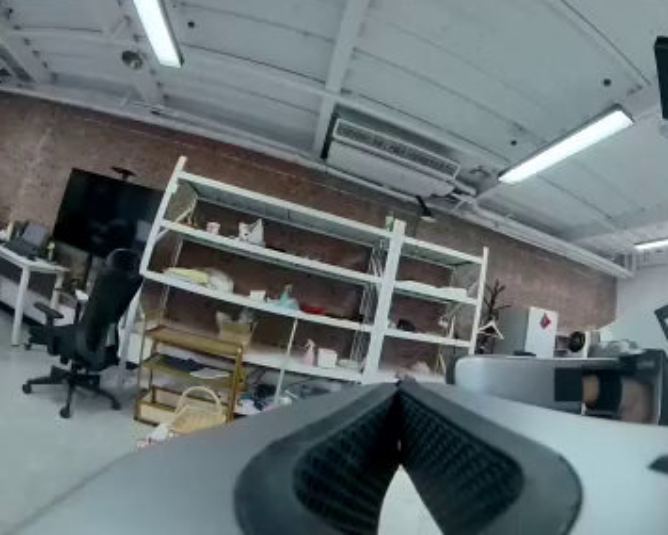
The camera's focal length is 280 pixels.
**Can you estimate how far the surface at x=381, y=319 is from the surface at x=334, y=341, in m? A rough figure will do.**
~0.7 m

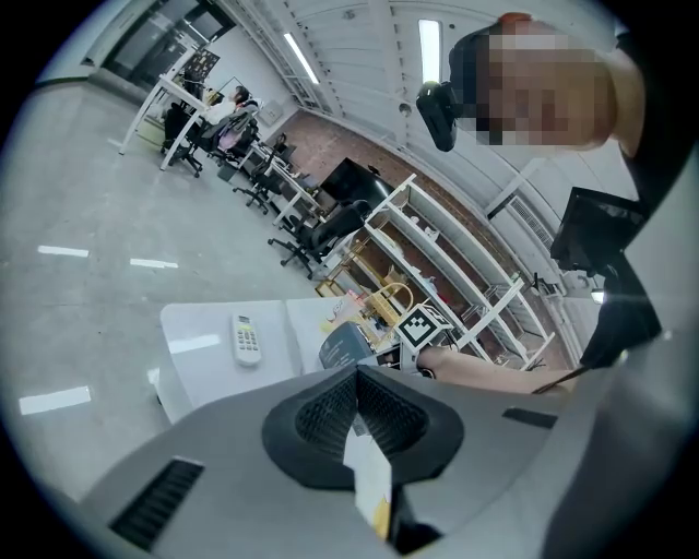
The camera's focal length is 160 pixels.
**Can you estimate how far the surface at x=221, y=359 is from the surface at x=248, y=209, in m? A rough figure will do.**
~2.6 m

